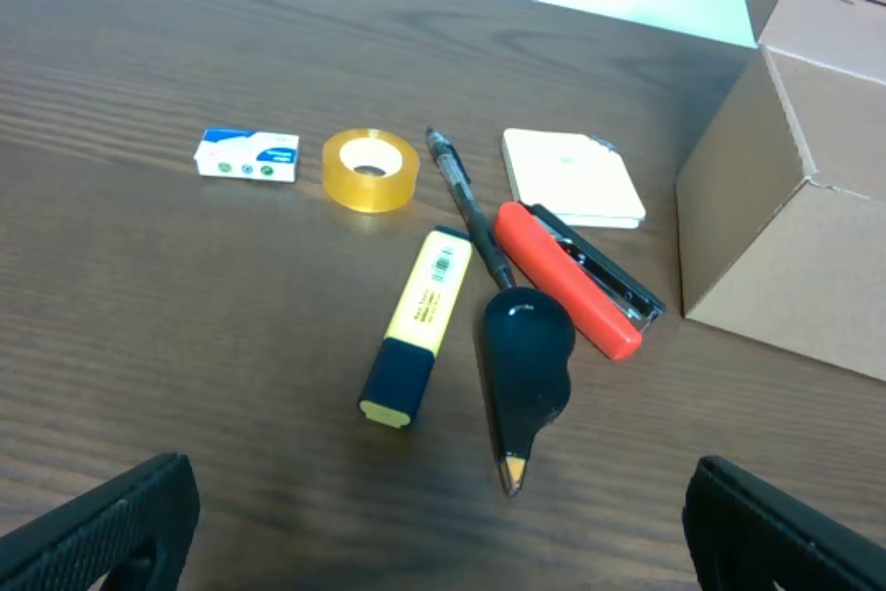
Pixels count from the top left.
**Question:** If a level laser beam moves downward across the image from its top, which of the yellow tape roll at <369, 158> or the yellow highlighter at <391, 396> does it cross first?
**Answer:** the yellow tape roll

**Question:** In a camera frame with z pointing forward, is the z-offset from the black pen at <450, 163> to the yellow highlighter at <391, 396> positive or negative?
**Answer:** negative

**Question:** After a 180-degree roll of the camera about its lens axis, is the white eraser at <238, 153> pictured to the right or left of the black pen at <450, 163>?
**Answer:** right

**Question:** Would the camera flash's light be stronger by the time it reached the yellow highlighter at <391, 396> than at the black pen at <450, 163>?
**Answer:** yes

**Question:** Taking image rows numbered from the top, is the row of the white eraser at <238, 153> minus the row of the yellow highlighter at <391, 396> negative or positive?
**Answer:** negative

